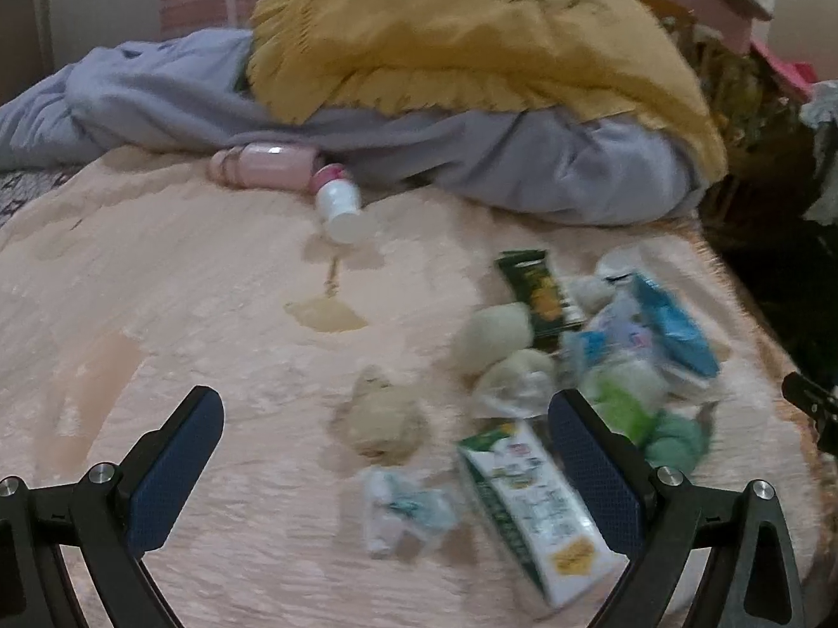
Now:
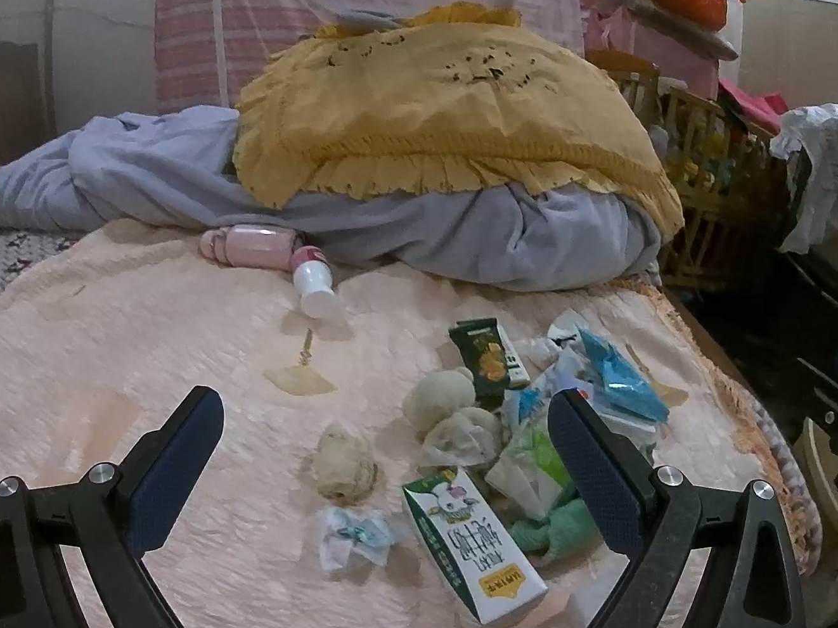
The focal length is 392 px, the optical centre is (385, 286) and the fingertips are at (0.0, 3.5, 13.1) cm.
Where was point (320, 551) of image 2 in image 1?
[363, 525]
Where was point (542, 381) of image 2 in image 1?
[598, 324]
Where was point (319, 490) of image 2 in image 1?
[357, 447]
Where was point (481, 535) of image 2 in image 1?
[549, 502]
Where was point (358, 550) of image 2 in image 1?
[412, 529]
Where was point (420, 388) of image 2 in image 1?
[471, 326]
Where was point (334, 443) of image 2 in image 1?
[374, 393]
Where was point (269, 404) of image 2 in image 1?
[293, 343]
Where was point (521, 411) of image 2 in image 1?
[589, 356]
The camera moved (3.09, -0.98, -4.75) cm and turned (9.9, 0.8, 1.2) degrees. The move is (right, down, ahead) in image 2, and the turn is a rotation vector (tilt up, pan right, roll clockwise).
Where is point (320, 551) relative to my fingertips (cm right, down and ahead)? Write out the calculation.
Same point in image 1: (363, 525)
Lens distortion: too large to triangulate
Depth: about 20.9 cm
Right of the camera: about -4.2 cm
Down from the camera: about 17.1 cm
Offset = (right, down, depth) - fingertips = (-4.2, 17.1, 20.9) - (0.0, 3.5, 13.1) = (-4.2, 13.6, 7.8) cm
Between the fingers? no
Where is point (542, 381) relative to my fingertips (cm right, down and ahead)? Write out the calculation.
Same point in image 1: (598, 324)
Lens distortion: too large to triangulate
Depth: about 33.6 cm
Right of the camera: about 14.6 cm
Down from the camera: about 8.8 cm
Offset = (right, down, depth) - fingertips = (14.6, 8.8, 33.6) - (0.0, 3.5, 13.1) = (14.6, 5.3, 20.5) cm
Between the fingers? no
